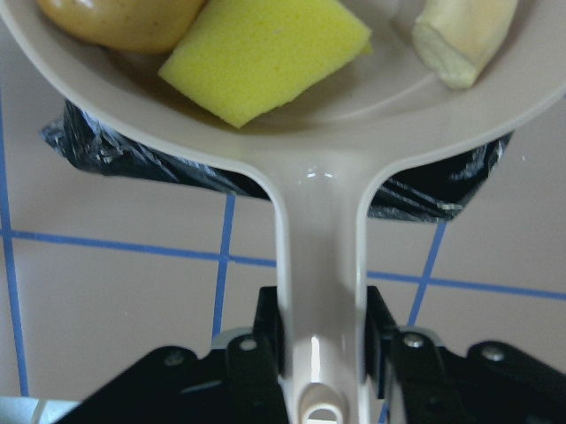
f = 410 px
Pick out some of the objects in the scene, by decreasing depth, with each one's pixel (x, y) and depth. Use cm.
- yellow sponge: [240, 61], 17.4 cm
- peeled banana piece: [456, 40], 16.5 cm
- yellow potato: [151, 26], 16.2 cm

